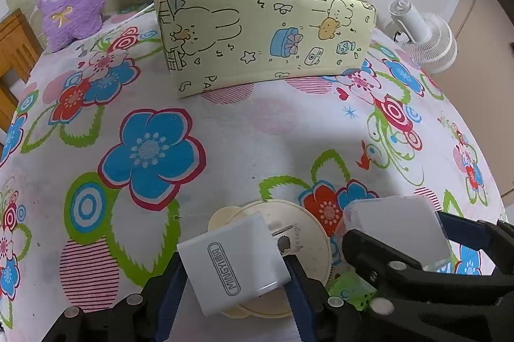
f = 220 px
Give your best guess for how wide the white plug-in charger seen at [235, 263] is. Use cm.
4.4 cm
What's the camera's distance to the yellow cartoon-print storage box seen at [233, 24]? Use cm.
12.1 cm
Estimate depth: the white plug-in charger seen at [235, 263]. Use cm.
10.0 cm
